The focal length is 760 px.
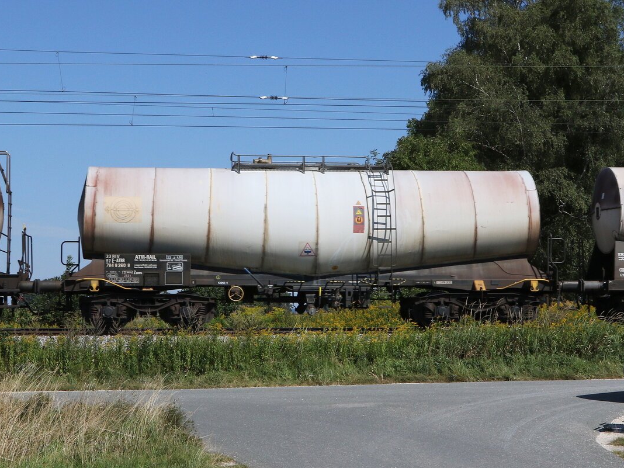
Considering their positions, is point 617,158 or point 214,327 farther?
point 617,158

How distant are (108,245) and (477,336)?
882cm

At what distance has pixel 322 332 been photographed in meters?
14.8

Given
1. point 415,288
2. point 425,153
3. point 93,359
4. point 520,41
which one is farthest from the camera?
point 520,41

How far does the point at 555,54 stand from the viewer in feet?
130

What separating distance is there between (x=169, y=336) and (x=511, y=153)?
29.9 meters

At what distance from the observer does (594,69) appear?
40.0 metres

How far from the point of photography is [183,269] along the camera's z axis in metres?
17.8

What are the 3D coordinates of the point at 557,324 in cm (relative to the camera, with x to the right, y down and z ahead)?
(484, 179, 1501)

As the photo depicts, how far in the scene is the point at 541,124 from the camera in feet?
125

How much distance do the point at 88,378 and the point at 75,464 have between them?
5.28m

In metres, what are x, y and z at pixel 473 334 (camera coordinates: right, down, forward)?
(2.98, 1.85, 13.99)

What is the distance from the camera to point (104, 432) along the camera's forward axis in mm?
7794

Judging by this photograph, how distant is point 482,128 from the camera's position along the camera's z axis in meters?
39.0

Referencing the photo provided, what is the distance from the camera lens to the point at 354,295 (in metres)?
18.8

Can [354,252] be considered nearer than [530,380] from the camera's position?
No

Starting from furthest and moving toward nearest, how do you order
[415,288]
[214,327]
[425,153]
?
[425,153]
[415,288]
[214,327]

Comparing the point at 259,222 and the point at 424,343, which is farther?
the point at 259,222

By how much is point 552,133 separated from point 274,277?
83.7 feet

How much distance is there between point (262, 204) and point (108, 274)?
13.0ft

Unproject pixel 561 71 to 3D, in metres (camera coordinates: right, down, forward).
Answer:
(13.33, -8.69, 40.75)

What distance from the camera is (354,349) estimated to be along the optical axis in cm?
1358

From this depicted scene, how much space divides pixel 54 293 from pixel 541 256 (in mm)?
26914
